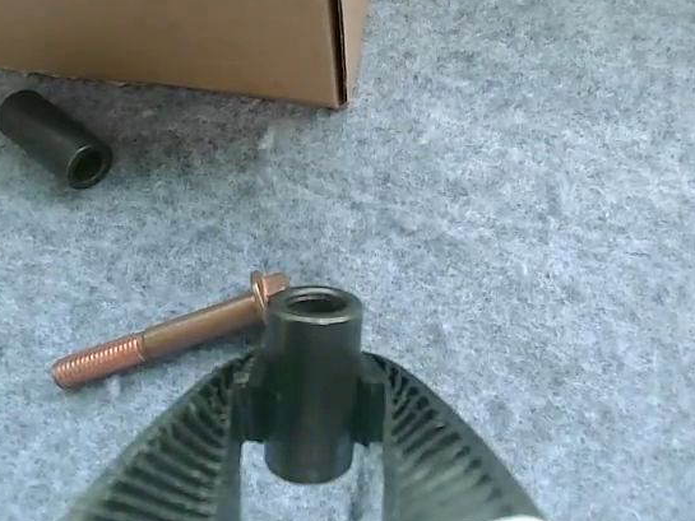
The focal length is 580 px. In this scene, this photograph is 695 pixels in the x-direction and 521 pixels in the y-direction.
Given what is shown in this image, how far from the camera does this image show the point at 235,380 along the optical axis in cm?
11.2

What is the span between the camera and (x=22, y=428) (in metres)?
0.178

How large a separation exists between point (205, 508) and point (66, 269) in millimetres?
135

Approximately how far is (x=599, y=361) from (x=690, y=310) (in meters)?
0.034

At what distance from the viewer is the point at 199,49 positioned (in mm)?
175

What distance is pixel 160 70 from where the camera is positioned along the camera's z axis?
0.192m

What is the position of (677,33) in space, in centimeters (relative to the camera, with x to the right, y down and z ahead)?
(11.8, -8.1, 20.4)

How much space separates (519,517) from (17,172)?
0.194 metres

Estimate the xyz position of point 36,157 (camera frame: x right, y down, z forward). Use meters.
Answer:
(-0.100, -0.033, 0.190)

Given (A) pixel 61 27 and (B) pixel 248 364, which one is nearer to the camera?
(B) pixel 248 364

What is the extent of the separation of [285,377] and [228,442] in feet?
0.065

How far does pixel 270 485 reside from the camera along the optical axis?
0.171 meters

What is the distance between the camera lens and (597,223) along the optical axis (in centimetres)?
18.8

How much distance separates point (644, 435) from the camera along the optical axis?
0.171 meters

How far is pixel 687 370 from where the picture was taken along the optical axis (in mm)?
175

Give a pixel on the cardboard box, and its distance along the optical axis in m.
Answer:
[156, 37], 0.172 m
